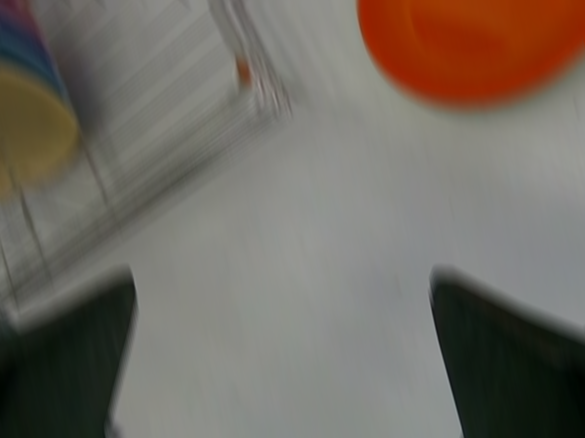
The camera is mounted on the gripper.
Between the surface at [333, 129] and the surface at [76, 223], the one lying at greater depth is the surface at [76, 223].
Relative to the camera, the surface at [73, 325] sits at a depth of 0.106 m.
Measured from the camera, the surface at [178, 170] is 0.424 m away.
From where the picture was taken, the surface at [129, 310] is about 0.144 m away.
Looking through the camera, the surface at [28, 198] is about 0.512 m away.
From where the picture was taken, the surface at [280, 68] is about 0.378 m away.
